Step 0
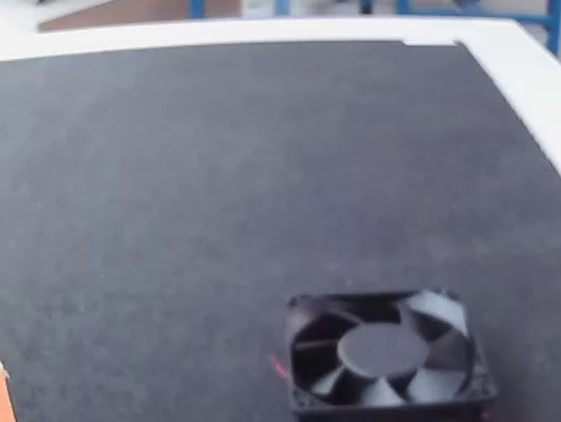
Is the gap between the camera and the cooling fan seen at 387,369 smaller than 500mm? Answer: Yep.
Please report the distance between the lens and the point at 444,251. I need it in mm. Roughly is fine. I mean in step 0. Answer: Roughly 509mm.
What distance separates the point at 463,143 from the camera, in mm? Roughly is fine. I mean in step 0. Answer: Roughly 670mm.
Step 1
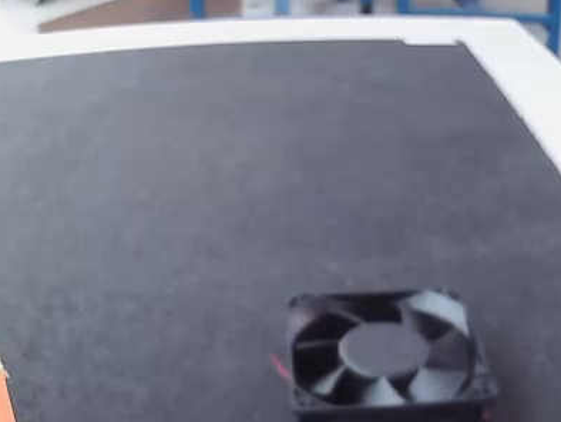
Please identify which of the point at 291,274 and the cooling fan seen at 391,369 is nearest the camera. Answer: The cooling fan seen at 391,369.
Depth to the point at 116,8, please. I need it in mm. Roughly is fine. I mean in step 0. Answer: Roughly 3134mm.
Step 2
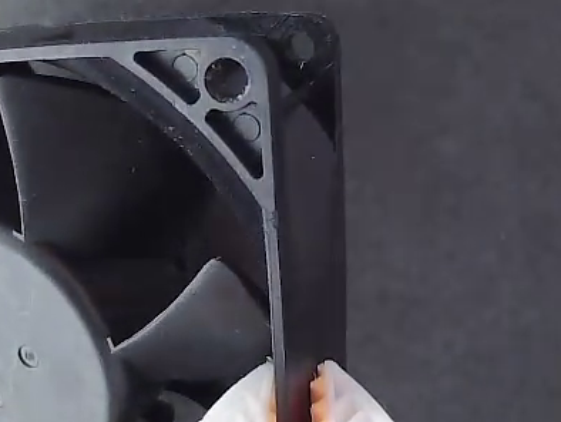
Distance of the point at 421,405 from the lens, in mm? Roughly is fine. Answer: Roughly 373mm.
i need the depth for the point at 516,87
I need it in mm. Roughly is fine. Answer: Roughly 349mm.
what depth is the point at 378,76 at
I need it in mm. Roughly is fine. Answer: Roughly 373mm.
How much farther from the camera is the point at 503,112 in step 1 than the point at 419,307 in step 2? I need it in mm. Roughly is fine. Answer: 361mm.
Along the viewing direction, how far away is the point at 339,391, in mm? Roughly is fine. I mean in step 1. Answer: Roughly 350mm.
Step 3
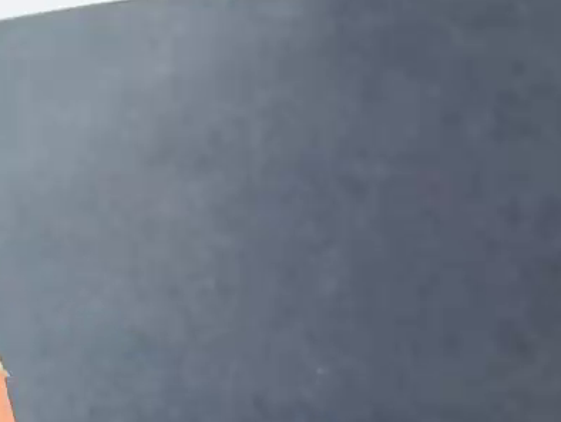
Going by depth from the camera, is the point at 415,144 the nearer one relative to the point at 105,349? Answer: Nope.
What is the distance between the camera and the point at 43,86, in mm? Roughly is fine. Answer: Roughly 851mm.
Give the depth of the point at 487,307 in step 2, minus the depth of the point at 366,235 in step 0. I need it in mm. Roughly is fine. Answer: -170mm.
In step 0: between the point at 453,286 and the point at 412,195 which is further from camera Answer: The point at 412,195.
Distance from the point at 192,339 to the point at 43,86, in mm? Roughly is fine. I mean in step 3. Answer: Roughly 435mm.
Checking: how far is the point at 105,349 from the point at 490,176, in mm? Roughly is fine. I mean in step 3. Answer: Roughly 326mm.
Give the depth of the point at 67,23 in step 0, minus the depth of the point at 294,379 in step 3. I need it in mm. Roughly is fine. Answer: 2486mm.
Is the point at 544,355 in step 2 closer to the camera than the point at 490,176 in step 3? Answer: Yep.
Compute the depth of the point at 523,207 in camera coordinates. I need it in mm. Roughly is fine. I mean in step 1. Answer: Roughly 562mm.
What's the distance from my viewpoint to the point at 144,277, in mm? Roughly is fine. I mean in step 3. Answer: Roughly 603mm.
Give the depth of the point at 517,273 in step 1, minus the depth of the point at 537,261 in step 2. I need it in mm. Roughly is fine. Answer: 134mm.
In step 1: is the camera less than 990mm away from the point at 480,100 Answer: Yep.
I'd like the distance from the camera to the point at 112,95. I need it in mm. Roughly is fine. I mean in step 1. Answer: Roughly 796mm.
